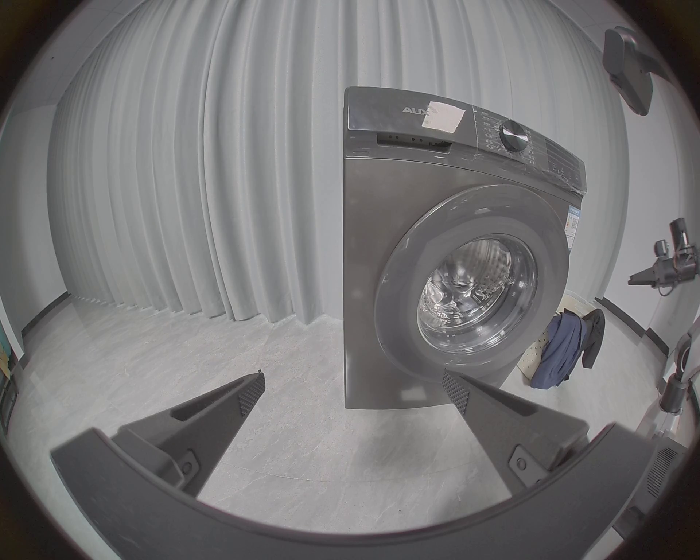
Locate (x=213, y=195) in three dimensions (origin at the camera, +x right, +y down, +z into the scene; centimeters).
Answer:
(-60.9, -37.6, 69.2)

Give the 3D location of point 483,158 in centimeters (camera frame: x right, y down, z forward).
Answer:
(22.4, -20.4, 24.2)

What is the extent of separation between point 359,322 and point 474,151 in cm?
38.8

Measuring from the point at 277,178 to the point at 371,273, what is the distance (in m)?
0.679

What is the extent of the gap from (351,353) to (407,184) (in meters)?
0.380

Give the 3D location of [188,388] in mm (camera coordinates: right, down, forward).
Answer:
(-671, 453, 572)

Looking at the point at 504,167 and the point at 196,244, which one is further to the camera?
the point at 196,244

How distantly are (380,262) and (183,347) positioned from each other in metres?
1.096

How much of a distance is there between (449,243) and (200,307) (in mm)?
1353

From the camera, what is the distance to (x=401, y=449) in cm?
44.9

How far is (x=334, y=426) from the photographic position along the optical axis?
52.7 cm

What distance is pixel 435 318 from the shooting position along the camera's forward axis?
17.63 inches

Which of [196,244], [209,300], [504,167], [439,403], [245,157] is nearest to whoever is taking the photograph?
[504,167]

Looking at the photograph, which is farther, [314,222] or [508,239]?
[314,222]

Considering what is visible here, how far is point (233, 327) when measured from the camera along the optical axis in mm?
953

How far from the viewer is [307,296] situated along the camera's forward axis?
95.3 centimetres

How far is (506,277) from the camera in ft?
1.235

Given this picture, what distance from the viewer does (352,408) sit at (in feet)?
1.863

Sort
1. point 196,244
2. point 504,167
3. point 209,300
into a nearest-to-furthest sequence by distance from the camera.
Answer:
point 504,167 < point 196,244 < point 209,300

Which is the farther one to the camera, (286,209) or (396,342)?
(286,209)

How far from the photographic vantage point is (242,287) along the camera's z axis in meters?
0.941

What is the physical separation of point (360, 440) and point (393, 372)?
10.54 inches

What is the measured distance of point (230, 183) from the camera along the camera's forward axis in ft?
2.396
